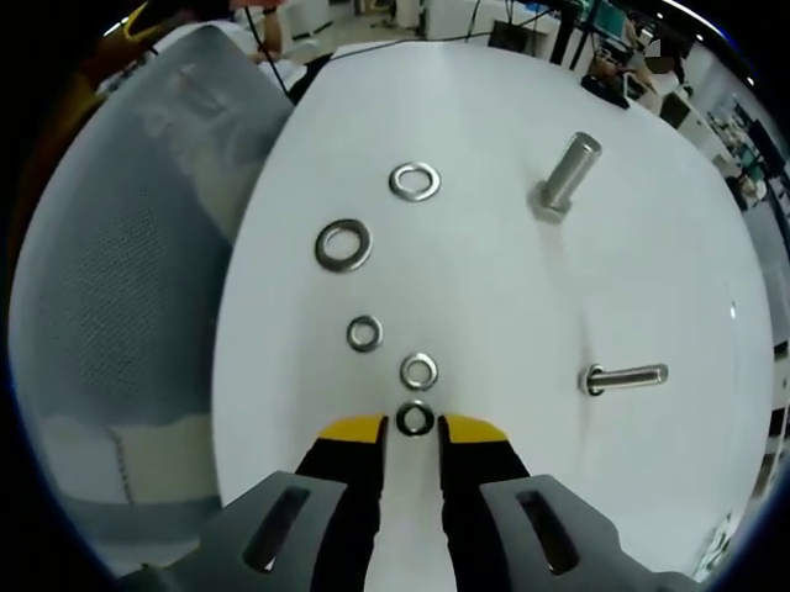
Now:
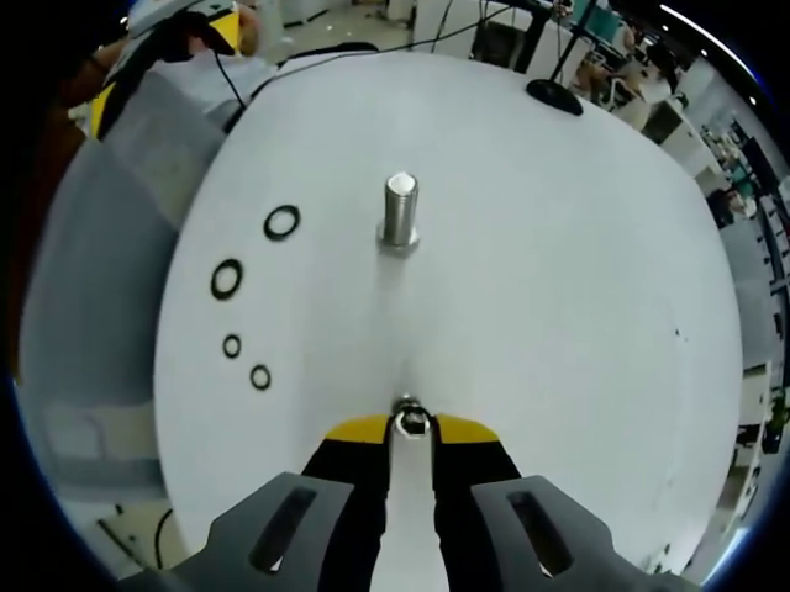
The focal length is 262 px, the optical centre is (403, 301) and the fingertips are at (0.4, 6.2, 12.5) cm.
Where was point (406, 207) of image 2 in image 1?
[582, 168]
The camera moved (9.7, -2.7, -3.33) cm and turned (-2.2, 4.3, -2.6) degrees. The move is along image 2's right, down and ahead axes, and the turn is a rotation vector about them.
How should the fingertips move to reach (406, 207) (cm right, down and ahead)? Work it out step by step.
In image 1: (582, 168)
Lens distortion: too large to triangulate
Depth ≈ 14.2 cm
Right of the camera ≈ 0.2 cm
Down from the camera ≈ -5.3 cm
From the fingertips = (right, down, depth) − fingertips = (0.2, -5.3, 14.2) − (0.4, 6.2, 12.5) = (-0.2, -11.5, 1.7) cm
Between the fingers? no
